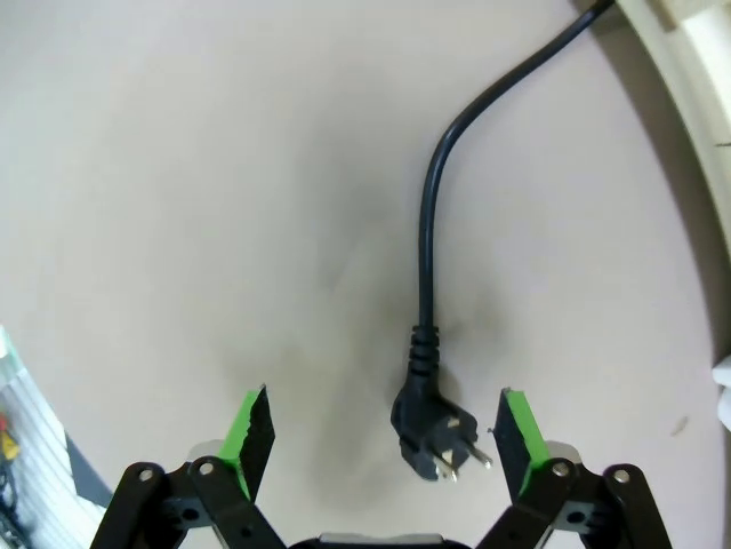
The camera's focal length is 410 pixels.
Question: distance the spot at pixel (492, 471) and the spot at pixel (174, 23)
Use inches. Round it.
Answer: 12

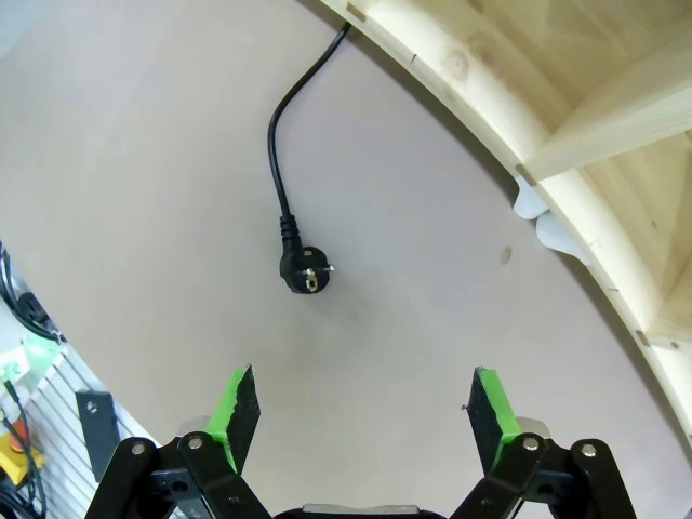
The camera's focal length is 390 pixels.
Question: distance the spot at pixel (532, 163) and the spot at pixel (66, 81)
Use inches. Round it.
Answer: 18

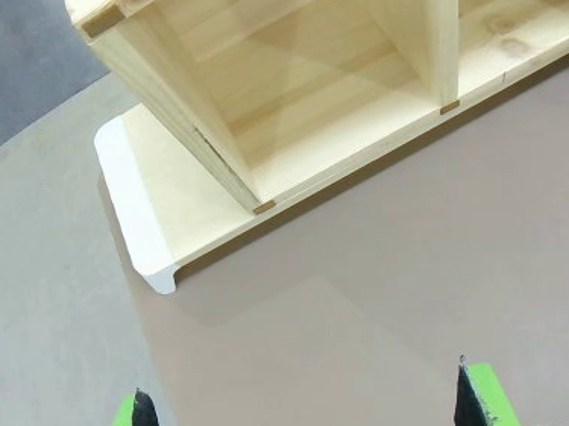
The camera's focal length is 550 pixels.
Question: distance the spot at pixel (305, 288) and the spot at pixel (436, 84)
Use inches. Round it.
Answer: 9

